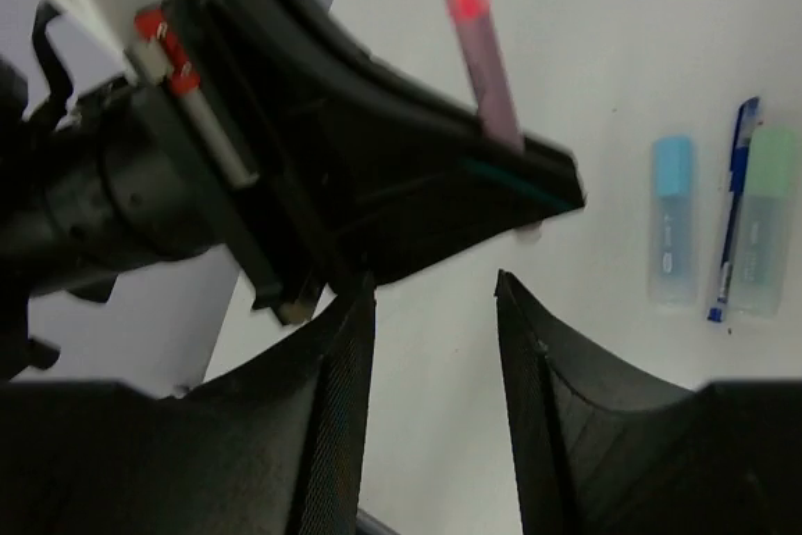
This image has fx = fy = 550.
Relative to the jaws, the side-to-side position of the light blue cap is 16.0 cm to the right.
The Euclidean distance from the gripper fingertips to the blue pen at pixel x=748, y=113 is 30.1 cm.
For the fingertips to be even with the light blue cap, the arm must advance 18.9 cm.
